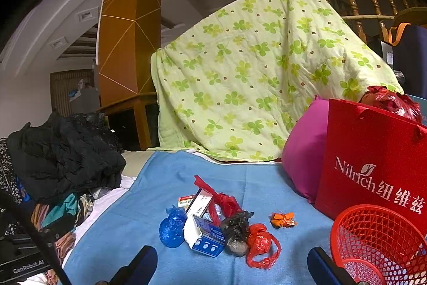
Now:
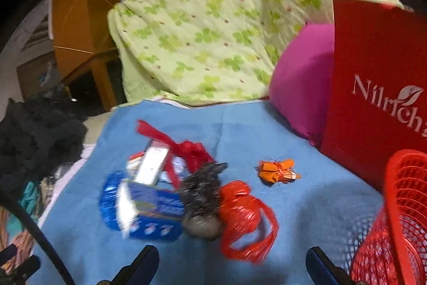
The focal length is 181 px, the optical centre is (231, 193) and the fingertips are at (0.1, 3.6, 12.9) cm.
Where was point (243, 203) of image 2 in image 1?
[263, 235]
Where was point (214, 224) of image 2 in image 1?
[244, 246]
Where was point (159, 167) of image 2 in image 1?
[204, 209]
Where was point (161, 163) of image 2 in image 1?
[205, 207]
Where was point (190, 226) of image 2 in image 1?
[231, 246]
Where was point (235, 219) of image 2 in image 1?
[258, 243]
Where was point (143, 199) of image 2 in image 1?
[203, 228]
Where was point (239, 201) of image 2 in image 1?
[260, 234]
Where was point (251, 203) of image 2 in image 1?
[267, 235]
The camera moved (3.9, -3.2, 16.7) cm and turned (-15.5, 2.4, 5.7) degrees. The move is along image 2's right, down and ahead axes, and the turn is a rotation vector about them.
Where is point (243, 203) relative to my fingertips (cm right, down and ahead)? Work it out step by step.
Same point in image 1: (263, 235)
Lens distortion: too large to triangulate
Estimated depth ~ 21.1 cm
Right of the camera = (x - centre x) * depth / focal length = (243 - 231) * 21.1 / 181 = 1.4 cm
Down from the camera = (y - centre y) * depth / focal length = (203 - 193) * 21.1 / 181 = 1.2 cm
Offset = (right, down, depth) - fingertips = (1.4, 1.2, 21.1) - (0.1, 3.6, 12.9) = (1.3, -2.4, 8.2) cm
Would closing now pinch that exact spot? no
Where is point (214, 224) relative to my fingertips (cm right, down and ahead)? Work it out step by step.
Same point in image 1: (244, 246)
Lens distortion: too large to triangulate
Estimated depth ~ 22.1 cm
Right of the camera = (x - centre x) * depth / focal length = (214 - 231) * 22.1 / 181 = -2.1 cm
Down from the camera = (y - centre y) * depth / focal length = (224 - 193) * 22.1 / 181 = 3.8 cm
Offset = (right, down, depth) - fingertips = (-2.1, 3.8, 22.1) - (0.1, 3.6, 12.9) = (-2.2, 0.2, 9.2) cm
Would closing now pinch that exact spot? no
